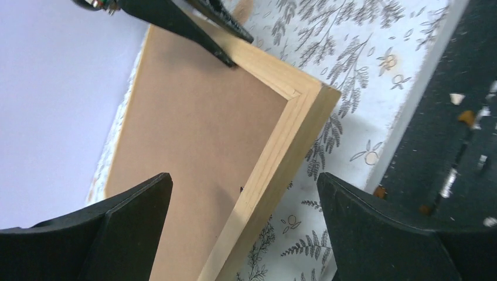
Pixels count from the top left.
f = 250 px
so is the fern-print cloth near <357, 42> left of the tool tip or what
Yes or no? No.
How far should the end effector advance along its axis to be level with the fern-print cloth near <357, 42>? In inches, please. 3.7
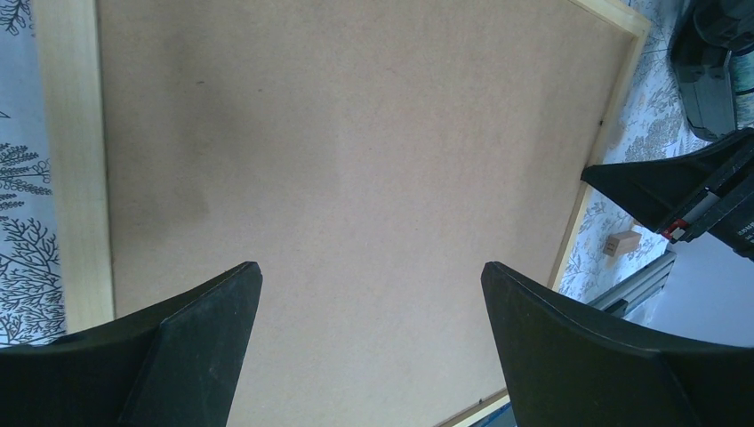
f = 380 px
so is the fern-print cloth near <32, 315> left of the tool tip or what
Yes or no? Yes.
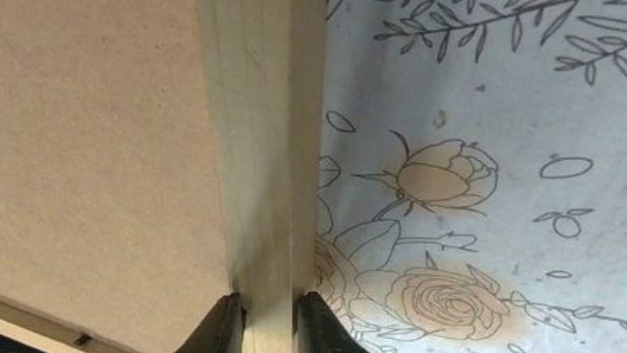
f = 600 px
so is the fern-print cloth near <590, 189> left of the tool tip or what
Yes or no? No.
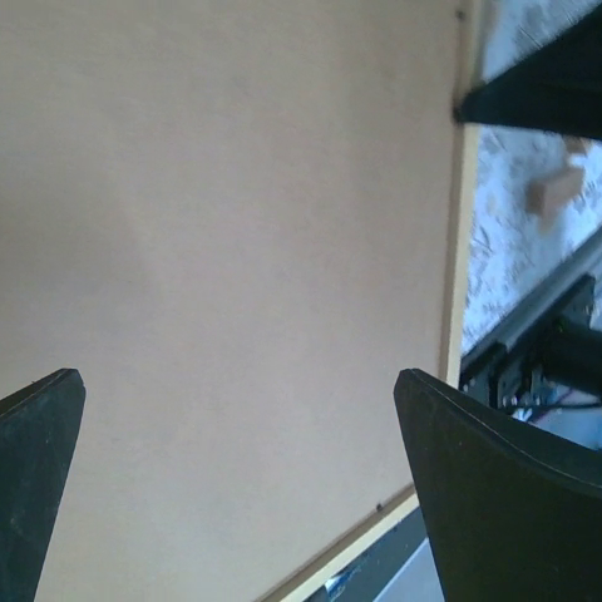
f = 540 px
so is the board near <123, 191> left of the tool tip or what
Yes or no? Yes.
